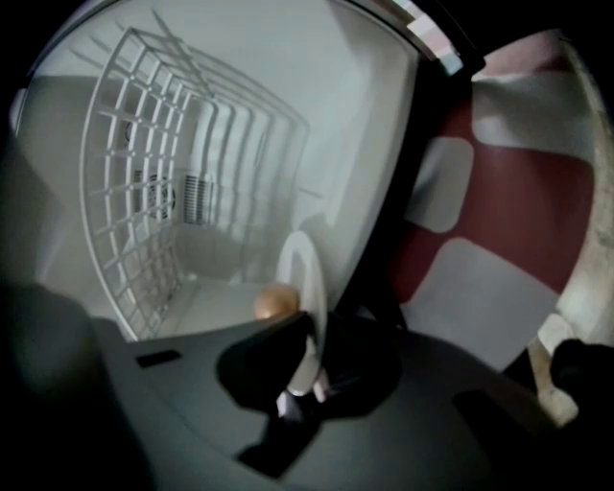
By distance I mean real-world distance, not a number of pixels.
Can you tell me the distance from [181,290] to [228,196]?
0.210 metres

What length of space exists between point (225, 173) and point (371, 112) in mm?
233

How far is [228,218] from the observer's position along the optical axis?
0.243 metres

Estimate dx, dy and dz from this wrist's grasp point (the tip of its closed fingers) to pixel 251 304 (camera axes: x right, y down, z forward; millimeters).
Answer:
(-109, 71, 156)

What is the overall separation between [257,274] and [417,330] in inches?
11.65

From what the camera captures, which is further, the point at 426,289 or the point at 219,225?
the point at 219,225

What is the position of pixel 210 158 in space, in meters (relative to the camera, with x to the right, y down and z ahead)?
(-0.166, -0.140, 0.194)

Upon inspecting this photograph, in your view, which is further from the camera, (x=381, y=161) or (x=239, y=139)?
(x=239, y=139)

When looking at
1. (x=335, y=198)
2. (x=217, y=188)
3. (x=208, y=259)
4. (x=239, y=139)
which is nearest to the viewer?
(x=335, y=198)

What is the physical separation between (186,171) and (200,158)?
1.35 inches

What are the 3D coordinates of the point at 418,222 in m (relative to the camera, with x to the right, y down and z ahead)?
(0.080, -0.014, 0.091)

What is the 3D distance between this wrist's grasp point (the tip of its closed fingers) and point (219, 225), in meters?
0.228

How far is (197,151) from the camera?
181 millimetres

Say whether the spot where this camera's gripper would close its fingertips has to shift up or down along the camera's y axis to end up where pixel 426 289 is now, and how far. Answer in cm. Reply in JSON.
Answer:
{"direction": "up", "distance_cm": 2.2}

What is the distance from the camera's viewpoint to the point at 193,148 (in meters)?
0.177

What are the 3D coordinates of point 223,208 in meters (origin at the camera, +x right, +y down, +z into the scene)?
(-0.156, -0.060, 0.234)

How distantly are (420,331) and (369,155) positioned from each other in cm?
11.9

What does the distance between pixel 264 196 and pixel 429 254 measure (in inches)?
9.75

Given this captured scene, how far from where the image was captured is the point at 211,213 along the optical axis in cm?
23.1

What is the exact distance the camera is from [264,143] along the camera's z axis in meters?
0.207

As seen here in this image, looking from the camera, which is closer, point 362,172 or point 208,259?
point 362,172

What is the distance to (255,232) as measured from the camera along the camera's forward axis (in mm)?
267

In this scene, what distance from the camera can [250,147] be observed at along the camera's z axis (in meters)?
0.205

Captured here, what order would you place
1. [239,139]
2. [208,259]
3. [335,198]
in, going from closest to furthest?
[335,198], [239,139], [208,259]

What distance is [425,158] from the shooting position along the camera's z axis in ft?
0.275

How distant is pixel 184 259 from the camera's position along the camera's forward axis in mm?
245

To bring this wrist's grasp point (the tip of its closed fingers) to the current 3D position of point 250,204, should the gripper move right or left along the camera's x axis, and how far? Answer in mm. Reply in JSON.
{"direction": "left", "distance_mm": 99}
